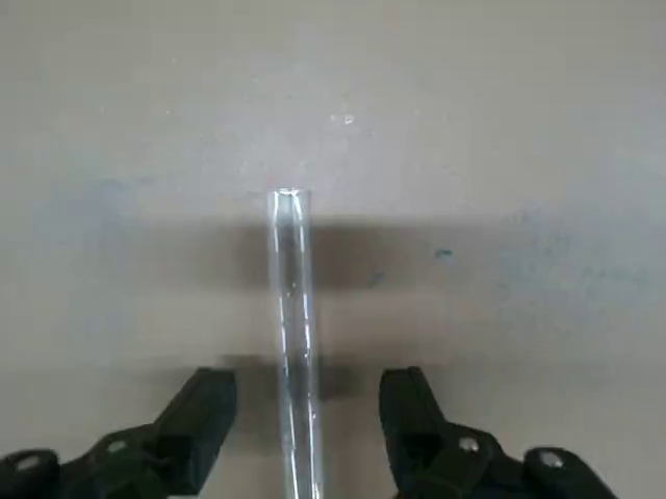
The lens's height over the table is 173 mm.
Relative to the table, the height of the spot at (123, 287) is 0 mm.
